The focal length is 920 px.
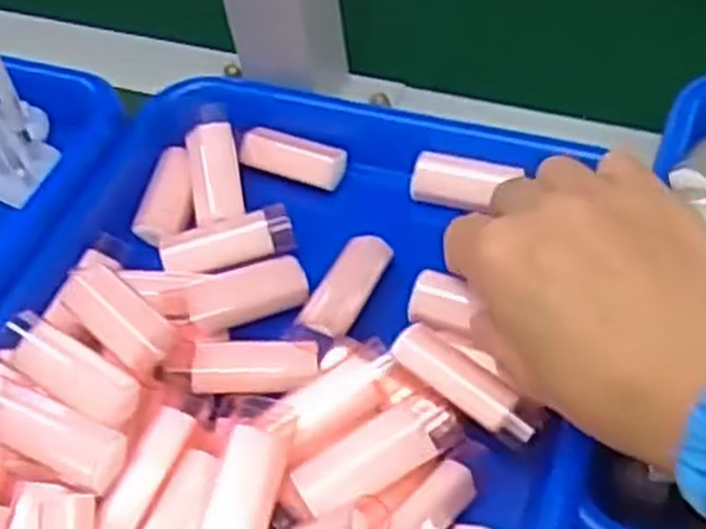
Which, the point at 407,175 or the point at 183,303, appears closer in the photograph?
the point at 183,303

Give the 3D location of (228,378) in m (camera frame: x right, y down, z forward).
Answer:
(-0.049, 0.045, 0.364)

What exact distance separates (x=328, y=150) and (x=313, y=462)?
0.542 feet

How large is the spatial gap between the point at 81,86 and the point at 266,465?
0.758 ft

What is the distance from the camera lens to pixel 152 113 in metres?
0.45

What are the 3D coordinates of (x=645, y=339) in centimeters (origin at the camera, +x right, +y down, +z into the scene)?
(8.3, 2.1, 25.8)

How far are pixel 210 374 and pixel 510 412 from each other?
0.384 ft

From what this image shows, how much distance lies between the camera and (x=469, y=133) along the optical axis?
422mm

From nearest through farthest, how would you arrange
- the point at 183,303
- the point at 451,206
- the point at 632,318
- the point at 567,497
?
the point at 632,318 → the point at 567,497 → the point at 183,303 → the point at 451,206

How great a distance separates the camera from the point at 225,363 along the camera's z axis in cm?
36.5

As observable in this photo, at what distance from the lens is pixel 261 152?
1.473 ft

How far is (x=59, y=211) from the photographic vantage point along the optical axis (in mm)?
424

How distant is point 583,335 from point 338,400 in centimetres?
10.7

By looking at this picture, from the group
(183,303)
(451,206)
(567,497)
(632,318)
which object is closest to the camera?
(632,318)

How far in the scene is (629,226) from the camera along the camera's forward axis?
11.40 inches

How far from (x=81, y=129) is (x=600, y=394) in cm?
28.3

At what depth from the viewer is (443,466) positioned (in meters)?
0.33

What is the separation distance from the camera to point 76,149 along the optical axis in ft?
1.43

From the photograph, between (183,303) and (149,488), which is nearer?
(149,488)

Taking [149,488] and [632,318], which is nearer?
[632,318]

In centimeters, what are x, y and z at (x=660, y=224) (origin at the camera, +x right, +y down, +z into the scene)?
(9.9, -1.3, 29.3)

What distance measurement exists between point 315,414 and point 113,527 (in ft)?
0.26

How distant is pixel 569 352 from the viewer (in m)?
0.28
